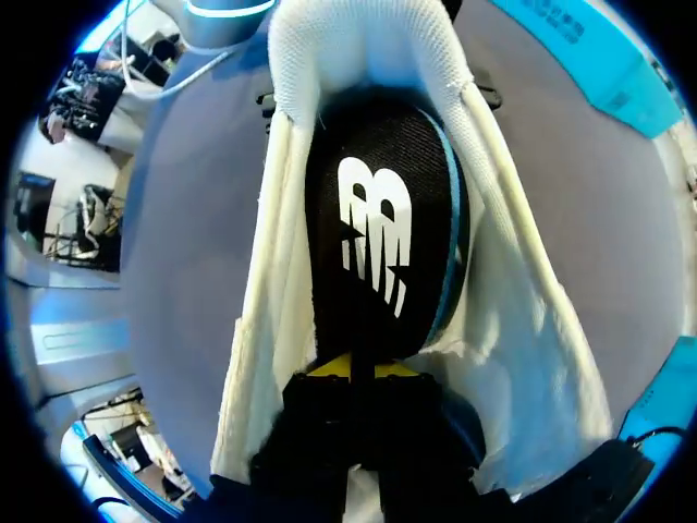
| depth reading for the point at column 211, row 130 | 0.162 m |
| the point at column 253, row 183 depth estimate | 0.150 m |
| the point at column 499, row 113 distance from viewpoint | 0.132 m |
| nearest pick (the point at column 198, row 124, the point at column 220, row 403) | the point at column 220, row 403 |
